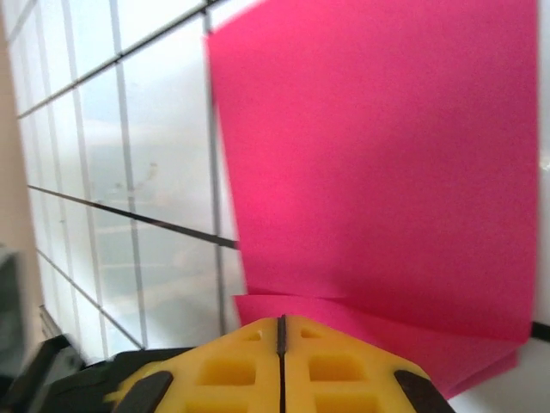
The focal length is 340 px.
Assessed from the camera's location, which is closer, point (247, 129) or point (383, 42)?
point (383, 42)

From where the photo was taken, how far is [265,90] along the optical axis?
4.79 inches

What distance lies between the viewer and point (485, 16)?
0.234 ft

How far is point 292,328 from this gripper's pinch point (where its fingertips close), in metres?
0.014

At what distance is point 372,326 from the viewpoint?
0.329ft

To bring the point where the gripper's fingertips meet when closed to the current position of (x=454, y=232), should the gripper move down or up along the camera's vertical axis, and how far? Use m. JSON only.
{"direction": "up", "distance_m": 0.029}

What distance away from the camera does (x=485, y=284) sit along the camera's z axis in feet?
0.255

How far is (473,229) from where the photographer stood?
0.078 meters

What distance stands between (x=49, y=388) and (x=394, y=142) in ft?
0.476

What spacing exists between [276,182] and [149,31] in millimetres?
121

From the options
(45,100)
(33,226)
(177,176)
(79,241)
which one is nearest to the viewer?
(177,176)

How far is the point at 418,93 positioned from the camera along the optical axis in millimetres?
84

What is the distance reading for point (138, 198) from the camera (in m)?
0.217

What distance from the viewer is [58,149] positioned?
351 millimetres

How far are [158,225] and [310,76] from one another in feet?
0.440

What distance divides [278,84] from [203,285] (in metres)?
0.106

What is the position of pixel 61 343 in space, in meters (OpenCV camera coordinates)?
(-0.095, 0.060, 0.150)

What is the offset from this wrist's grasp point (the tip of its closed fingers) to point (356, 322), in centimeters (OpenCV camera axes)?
(2.3, 0.0, 1.1)

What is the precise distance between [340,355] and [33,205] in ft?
1.898

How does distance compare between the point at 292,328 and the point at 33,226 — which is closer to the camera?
the point at 292,328

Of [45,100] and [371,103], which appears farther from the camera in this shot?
[45,100]

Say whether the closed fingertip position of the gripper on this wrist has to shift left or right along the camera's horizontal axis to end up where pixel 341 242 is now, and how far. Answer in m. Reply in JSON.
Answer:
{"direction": "right", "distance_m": 0.019}

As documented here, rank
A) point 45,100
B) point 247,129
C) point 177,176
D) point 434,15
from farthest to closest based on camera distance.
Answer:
point 45,100 → point 177,176 → point 247,129 → point 434,15

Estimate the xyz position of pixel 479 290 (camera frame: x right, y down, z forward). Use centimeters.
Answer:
(4.8, 1.9, 7.9)

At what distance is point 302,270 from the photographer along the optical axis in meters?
0.119

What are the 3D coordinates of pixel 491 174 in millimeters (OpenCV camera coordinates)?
(48, -8, 74)

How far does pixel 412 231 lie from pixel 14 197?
634 mm
